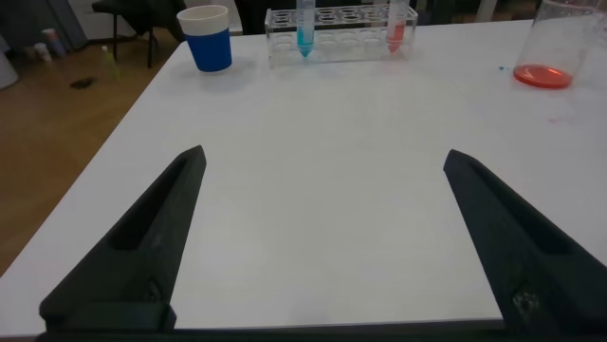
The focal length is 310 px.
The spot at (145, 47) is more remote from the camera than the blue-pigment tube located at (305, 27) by 84 inches.
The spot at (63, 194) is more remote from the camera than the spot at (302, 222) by 42 inches.
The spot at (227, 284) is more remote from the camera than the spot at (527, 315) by 6 inches.
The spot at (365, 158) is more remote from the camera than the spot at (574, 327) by 10 inches.
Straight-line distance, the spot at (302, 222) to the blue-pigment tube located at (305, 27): 13 inches.
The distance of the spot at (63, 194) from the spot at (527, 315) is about 66 inches.
